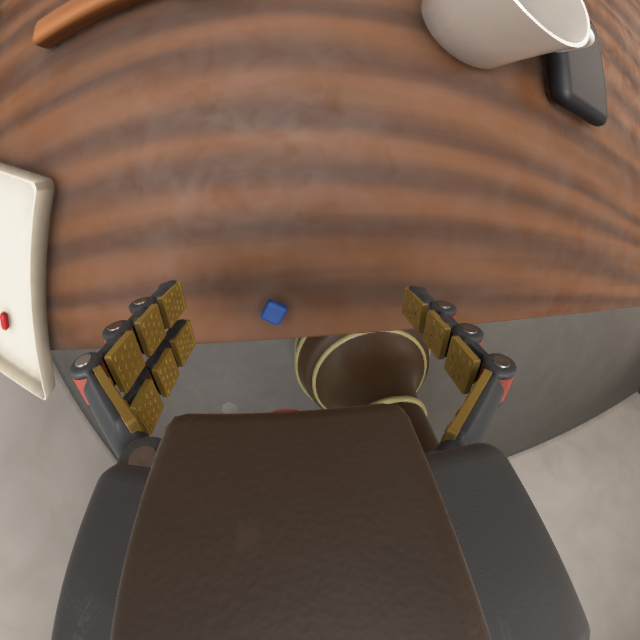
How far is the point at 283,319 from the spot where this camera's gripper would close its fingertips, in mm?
70

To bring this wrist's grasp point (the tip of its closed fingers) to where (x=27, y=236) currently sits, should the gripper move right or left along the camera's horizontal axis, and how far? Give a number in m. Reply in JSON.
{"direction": "left", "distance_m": 0.263}

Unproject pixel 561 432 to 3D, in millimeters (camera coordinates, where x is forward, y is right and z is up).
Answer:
(2014, 2461, -1147)

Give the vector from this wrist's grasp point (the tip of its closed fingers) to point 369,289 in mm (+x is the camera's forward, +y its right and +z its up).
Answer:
(61, 55, 16)

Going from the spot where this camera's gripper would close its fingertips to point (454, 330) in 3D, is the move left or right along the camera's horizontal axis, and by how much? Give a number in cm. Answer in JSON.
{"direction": "right", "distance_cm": 7.6}

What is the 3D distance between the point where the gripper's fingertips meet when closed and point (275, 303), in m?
0.057

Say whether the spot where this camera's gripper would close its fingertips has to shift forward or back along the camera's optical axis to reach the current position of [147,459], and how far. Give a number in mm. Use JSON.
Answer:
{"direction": "back", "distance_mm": 119}

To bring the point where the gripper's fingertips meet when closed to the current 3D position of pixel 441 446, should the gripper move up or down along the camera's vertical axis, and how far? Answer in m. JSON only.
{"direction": "down", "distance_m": 0.046}

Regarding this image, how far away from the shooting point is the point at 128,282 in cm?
20.4

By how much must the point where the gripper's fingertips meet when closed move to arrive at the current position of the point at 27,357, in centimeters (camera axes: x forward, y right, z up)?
(5.3, -35.2, -5.6)

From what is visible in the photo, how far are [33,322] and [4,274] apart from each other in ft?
0.270

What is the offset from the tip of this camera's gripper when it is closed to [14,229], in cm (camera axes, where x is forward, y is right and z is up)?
(-1.5, -28.4, 8.0)

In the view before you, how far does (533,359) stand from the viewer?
4.543ft

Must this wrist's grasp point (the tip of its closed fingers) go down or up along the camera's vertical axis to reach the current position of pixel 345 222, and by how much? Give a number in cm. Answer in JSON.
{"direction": "up", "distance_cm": 6.3}

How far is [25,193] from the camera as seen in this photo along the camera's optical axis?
0.141 m

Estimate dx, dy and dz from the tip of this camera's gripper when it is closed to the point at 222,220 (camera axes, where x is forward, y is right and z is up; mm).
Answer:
(23, -56, 64)

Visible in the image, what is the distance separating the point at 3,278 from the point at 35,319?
0.271ft

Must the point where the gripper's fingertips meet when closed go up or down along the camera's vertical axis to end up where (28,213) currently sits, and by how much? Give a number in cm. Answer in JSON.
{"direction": "up", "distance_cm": 9.0}

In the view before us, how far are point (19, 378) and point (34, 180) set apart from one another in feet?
0.858

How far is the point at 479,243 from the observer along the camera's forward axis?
21.7 cm
